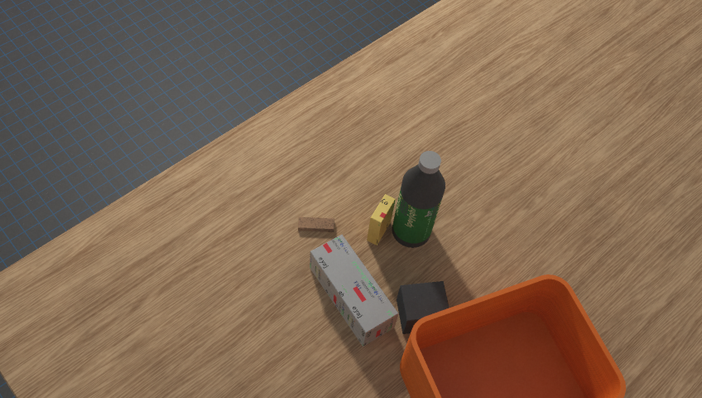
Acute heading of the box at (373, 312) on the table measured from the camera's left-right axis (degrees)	57
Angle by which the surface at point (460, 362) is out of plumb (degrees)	90
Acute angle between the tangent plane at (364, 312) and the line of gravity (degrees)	90
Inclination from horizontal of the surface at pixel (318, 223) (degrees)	0
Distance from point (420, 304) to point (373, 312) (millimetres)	71
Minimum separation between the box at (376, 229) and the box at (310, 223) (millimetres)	54
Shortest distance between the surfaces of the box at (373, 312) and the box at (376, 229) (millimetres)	46
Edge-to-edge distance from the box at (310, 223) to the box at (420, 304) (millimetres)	150
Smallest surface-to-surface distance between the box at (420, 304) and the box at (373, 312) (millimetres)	10
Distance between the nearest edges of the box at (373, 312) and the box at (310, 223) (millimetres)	35
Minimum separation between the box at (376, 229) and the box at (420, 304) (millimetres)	96
